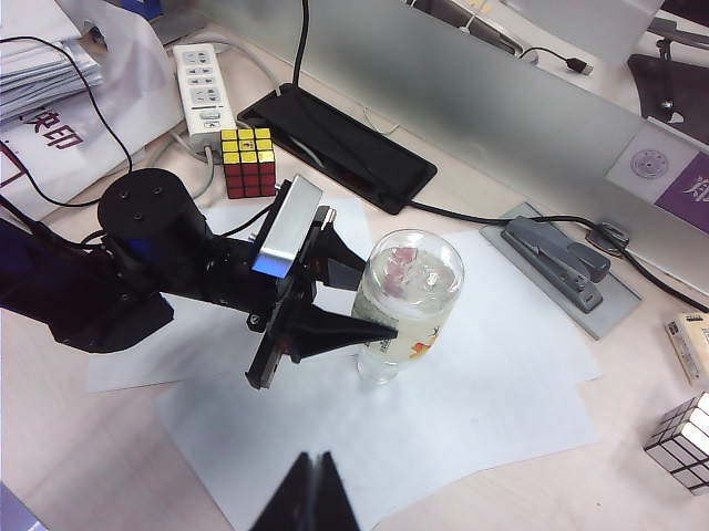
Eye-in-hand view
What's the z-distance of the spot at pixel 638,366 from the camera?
~54.4 cm
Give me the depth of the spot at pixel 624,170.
~56.3 cm
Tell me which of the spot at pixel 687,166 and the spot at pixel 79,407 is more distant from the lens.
The spot at pixel 687,166
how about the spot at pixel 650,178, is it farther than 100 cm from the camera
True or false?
False
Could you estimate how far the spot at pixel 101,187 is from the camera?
~58.4 cm
